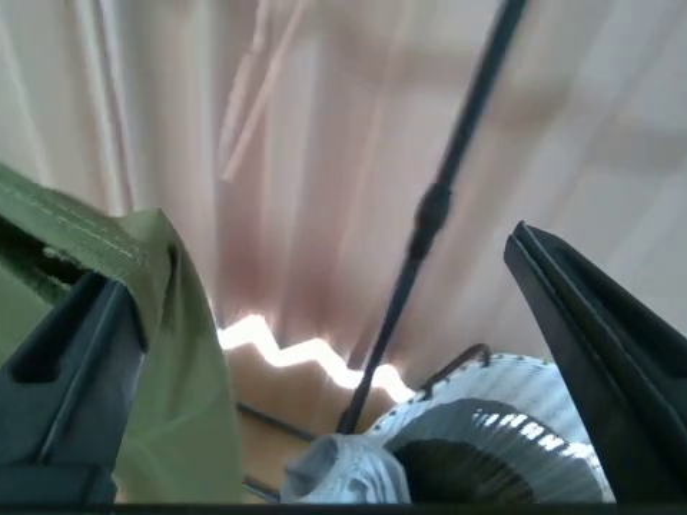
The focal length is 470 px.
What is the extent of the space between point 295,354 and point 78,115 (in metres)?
0.731

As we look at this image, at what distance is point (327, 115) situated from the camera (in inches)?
29.31

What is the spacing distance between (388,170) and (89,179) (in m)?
0.614

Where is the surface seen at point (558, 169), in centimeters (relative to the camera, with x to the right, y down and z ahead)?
(34.6, -14.2, 77.2)

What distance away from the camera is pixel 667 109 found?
2.239ft

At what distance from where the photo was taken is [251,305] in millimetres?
1131

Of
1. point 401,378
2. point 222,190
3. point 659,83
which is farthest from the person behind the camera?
point 401,378

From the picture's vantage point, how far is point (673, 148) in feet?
2.343

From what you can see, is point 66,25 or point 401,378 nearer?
point 66,25

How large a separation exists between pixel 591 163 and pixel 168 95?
693 millimetres

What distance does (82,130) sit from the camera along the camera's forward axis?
0.839m

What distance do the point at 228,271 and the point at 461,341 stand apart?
0.537 m

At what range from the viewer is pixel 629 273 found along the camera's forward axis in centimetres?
83.4

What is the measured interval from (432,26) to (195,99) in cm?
38.6

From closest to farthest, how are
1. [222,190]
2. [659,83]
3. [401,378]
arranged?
1. [659,83]
2. [222,190]
3. [401,378]

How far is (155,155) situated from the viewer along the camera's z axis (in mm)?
848

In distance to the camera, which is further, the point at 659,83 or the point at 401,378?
the point at 401,378

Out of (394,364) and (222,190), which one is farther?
(394,364)

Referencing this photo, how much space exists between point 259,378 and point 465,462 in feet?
1.635

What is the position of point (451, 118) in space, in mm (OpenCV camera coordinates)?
(165, -213, 724)

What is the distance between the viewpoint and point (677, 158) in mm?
718

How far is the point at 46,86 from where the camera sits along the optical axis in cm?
76.8

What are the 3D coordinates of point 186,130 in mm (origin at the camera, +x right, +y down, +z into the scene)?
(-273, -222, 799)
